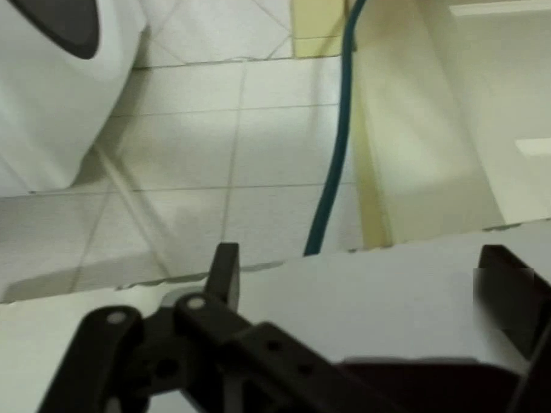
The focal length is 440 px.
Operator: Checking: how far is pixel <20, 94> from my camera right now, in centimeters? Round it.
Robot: 26cm
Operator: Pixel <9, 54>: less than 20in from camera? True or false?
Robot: True
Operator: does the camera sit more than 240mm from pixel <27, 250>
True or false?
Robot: True
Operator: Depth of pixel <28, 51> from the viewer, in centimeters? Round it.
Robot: 27cm
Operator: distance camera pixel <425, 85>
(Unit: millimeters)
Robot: 465mm
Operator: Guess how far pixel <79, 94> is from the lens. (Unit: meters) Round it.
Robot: 0.32m
